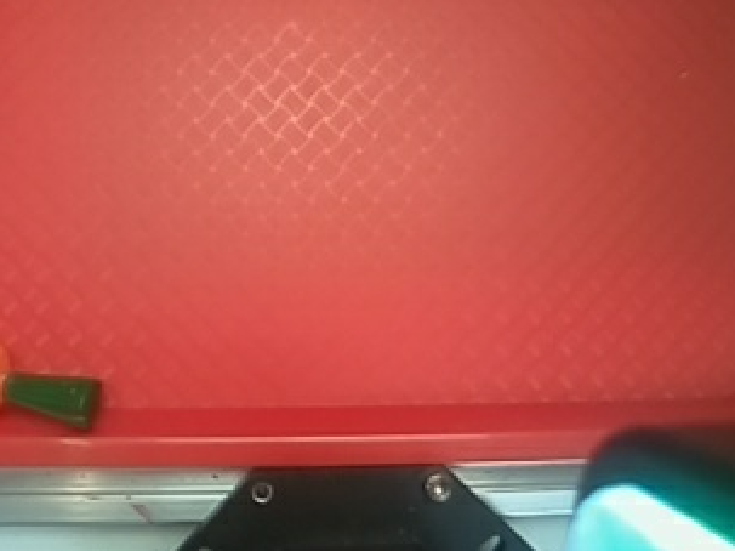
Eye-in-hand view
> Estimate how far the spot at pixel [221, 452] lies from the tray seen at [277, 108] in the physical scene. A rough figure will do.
They're about 5 inches apart.
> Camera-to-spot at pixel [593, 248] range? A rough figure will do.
About 12 inches.
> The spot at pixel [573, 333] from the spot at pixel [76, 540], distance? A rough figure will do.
Somewhere around 8 inches.
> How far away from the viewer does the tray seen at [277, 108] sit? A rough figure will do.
12 inches or so.
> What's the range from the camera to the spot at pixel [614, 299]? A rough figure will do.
12 inches from the camera.
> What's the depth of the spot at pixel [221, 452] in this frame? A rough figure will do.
11 inches.
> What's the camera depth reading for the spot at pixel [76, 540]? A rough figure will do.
Around 11 inches.
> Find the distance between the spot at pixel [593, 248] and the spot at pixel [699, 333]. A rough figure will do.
They're about 2 inches apart.
